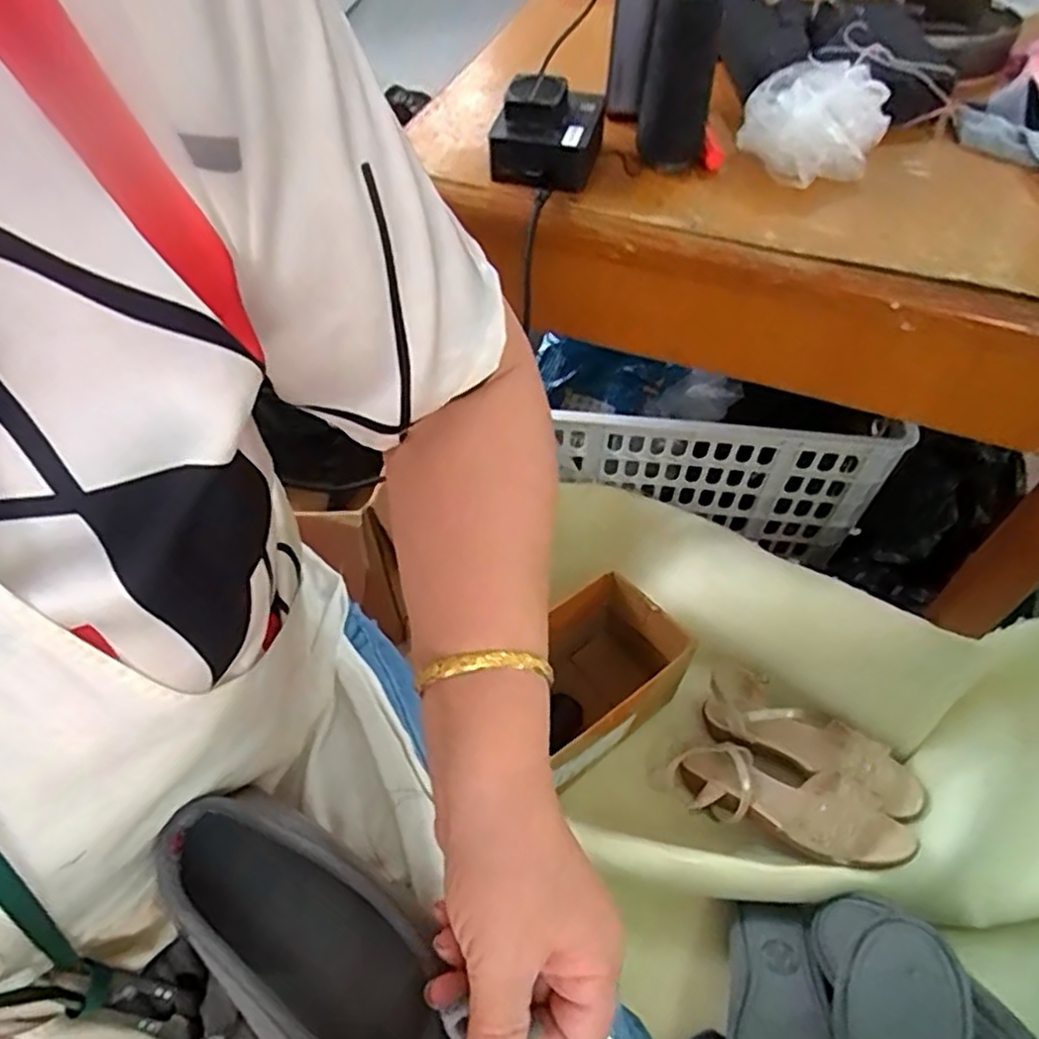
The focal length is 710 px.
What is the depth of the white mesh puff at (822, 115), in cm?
51.4
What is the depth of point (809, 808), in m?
0.76
